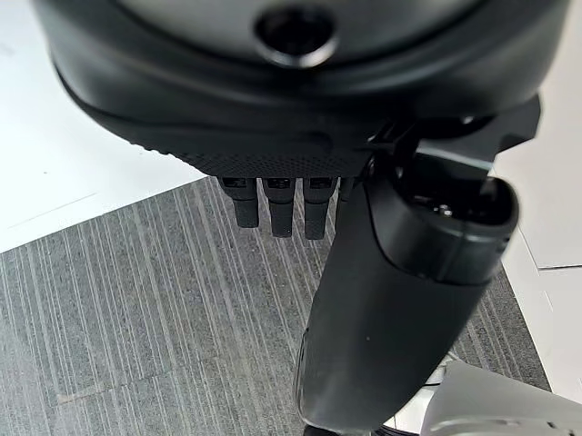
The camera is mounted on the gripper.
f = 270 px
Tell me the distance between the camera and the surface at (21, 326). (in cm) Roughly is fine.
62
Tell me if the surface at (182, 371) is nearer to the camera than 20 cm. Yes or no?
No
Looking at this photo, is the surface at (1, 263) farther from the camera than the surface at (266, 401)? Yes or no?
Yes
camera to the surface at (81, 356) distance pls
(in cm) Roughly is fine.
60
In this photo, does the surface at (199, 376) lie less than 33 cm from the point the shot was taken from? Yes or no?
No
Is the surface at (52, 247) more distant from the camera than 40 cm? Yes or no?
Yes
